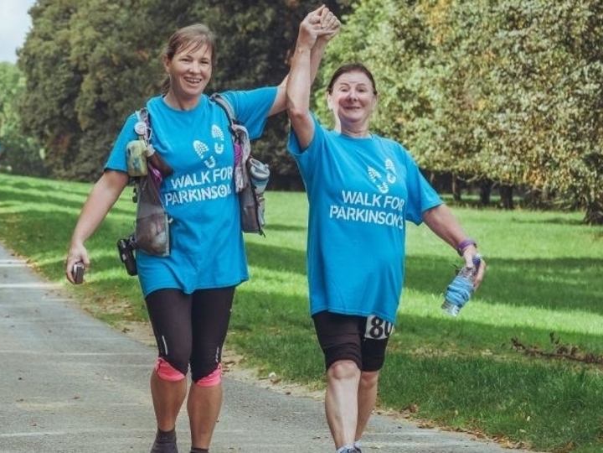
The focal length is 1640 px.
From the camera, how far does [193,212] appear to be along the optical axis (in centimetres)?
654

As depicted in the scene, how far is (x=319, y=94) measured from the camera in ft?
250

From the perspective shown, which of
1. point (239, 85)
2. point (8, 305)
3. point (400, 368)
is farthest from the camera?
point (239, 85)

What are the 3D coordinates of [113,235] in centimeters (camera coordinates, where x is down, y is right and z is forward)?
(15, -326, 2835)

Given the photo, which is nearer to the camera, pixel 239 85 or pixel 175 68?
pixel 175 68

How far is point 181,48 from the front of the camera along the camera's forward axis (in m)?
6.57

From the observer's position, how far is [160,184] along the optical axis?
257 inches

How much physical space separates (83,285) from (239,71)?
55673 millimetres

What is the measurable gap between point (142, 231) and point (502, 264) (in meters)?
27.6

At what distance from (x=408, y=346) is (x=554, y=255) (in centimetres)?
2392

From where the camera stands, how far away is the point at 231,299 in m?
6.78

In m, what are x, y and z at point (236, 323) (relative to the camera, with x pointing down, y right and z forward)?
(0.90, -0.61, 15.30)

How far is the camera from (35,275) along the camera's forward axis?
2078 cm

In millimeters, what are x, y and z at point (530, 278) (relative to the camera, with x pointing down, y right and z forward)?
(937, 4165, 29904)

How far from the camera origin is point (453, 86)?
5361 centimetres

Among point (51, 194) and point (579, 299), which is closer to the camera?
point (579, 299)

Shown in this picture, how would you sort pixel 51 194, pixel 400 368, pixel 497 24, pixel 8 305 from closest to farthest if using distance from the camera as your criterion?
pixel 400 368 < pixel 8 305 < pixel 497 24 < pixel 51 194

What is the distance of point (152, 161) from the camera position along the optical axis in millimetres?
6458

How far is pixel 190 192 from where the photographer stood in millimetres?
6531

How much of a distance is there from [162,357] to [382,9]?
206 ft

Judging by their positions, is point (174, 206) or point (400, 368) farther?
point (400, 368)

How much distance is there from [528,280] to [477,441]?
20.7 meters

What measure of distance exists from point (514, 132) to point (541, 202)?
35184 millimetres
